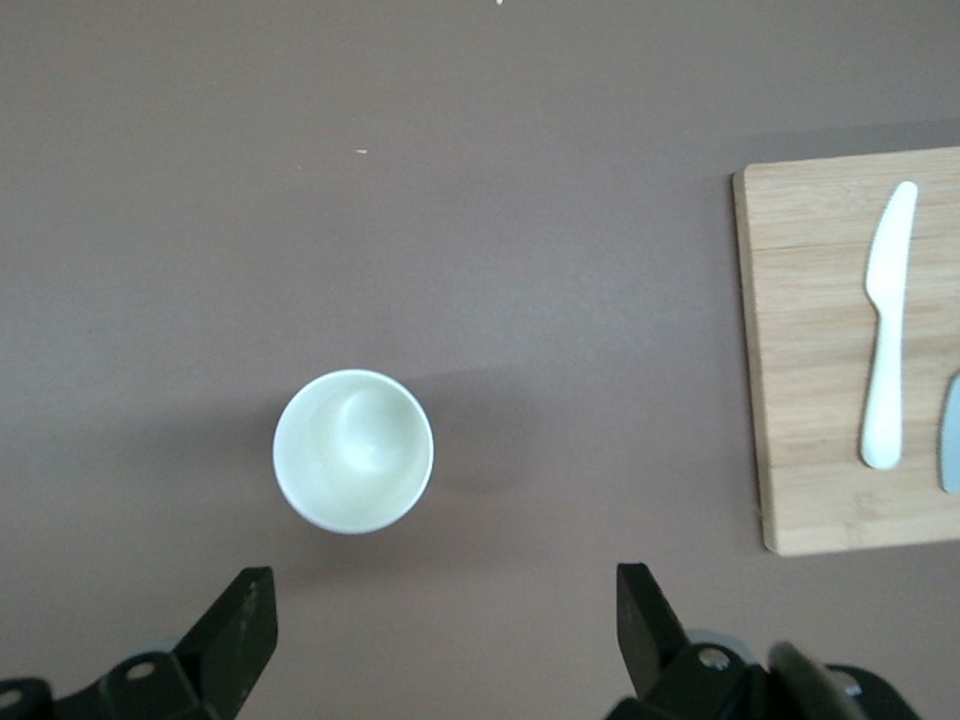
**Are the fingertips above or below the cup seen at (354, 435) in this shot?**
The fingertips appear below the cup seen at (354, 435) in the shot.

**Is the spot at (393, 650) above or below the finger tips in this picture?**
In the picture, the spot at (393, 650) is below the finger tips.

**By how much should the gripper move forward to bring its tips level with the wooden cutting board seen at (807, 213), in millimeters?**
About 199 millimeters.

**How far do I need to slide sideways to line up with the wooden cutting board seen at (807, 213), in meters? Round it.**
From here, 0.21 meters to the right.

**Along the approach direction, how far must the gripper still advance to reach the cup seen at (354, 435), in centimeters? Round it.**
15 centimeters more.

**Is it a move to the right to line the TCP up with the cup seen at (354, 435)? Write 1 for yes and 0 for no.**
0

